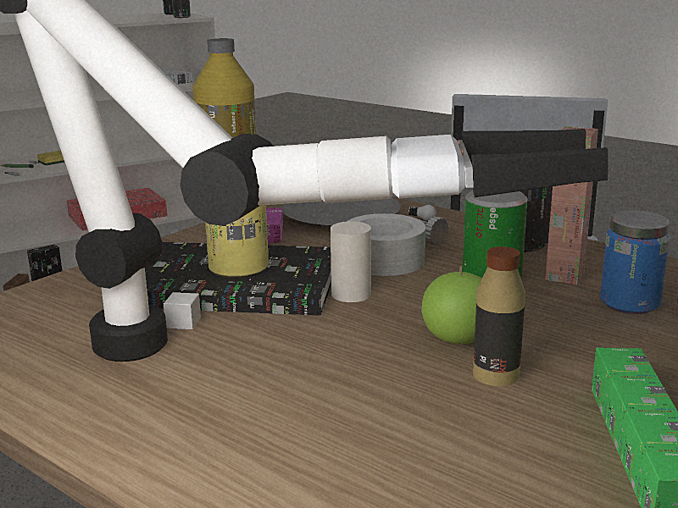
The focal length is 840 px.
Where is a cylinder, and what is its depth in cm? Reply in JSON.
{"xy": [351, 261], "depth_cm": 97.8}
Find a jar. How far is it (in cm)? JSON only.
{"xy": [635, 262], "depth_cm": 92.9}
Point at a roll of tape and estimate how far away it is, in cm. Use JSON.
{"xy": [395, 248], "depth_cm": 106.0}
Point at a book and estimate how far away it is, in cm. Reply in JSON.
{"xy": [262, 292], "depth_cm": 97.5}
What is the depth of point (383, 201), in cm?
132.4
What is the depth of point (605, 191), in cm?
439.5
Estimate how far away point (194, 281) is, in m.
1.01
